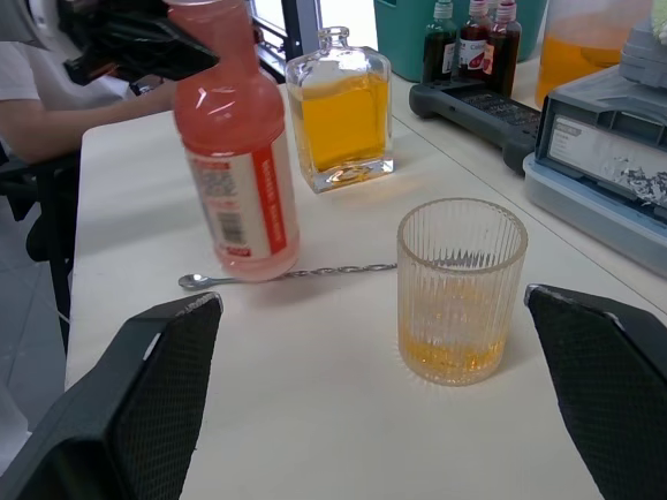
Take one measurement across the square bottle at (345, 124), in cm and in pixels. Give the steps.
Physical span ≈ 14.4 cm
Opposite edges: (330, 26), (355, 182)
Span in the image = √((355 - 330)² + (182 - 26)²) = 158 px
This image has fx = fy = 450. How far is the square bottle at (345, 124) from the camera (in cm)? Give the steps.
Depth = focal length × physical span / span in the image = 450 × 14.4 / 158 = 41.0 cm
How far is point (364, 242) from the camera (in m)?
0.391
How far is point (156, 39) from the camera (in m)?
0.221
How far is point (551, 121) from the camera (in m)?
0.380
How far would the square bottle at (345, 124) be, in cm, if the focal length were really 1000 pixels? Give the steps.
Depth = focal length × physical span / span in the image = 1000 × 14.4 / 158 = 91.1 cm
